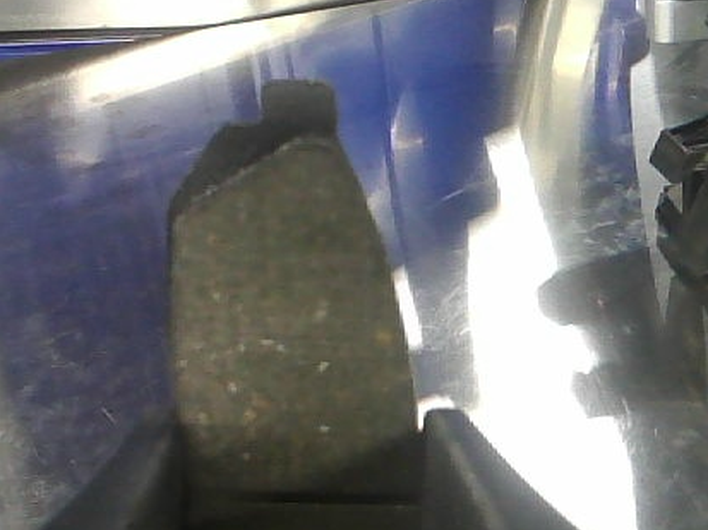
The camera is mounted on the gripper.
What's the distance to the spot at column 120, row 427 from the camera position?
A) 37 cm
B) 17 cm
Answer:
A
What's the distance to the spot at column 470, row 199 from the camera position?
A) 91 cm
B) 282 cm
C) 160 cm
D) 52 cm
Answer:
D
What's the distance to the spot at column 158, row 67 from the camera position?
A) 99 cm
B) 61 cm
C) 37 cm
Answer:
B
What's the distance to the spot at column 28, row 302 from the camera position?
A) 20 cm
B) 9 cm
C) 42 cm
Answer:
C
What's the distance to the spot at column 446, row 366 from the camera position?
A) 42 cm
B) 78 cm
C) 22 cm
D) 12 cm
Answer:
A
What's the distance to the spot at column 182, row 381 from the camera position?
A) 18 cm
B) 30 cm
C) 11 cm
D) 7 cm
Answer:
C
